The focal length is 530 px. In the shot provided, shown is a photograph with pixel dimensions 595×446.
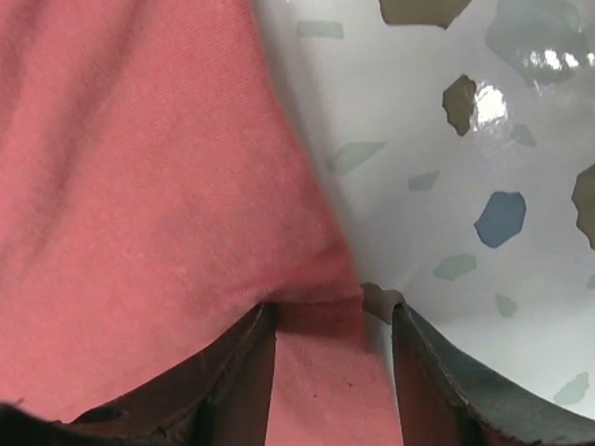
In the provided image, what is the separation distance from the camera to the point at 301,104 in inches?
5.06

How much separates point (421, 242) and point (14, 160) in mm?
110

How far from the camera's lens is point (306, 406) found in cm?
16.6

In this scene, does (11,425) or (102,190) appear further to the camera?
(102,190)

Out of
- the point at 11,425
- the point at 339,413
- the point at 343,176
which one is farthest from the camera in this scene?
the point at 339,413

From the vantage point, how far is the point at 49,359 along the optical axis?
173 mm

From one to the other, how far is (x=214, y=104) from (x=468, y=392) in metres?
0.09

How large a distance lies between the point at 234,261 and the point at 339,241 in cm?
3.0

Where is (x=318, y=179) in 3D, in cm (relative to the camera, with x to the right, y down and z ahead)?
(0.6, -1.1, 13.5)

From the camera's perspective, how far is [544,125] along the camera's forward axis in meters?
0.12

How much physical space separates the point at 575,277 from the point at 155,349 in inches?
4.91

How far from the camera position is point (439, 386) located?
8.5 centimetres

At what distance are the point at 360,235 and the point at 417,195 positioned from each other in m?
0.02

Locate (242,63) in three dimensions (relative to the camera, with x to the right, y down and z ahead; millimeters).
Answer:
(-13, -37, 127)

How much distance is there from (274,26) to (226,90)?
0.75 inches

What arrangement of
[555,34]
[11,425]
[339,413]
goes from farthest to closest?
[339,413] > [555,34] > [11,425]

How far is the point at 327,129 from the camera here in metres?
0.13

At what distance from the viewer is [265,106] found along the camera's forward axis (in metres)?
0.13

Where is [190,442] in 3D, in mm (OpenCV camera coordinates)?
(-14, 28, 68)

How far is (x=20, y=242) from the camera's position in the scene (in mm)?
157

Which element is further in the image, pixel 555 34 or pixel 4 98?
pixel 4 98

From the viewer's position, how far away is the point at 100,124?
139mm

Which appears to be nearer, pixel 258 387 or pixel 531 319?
pixel 258 387
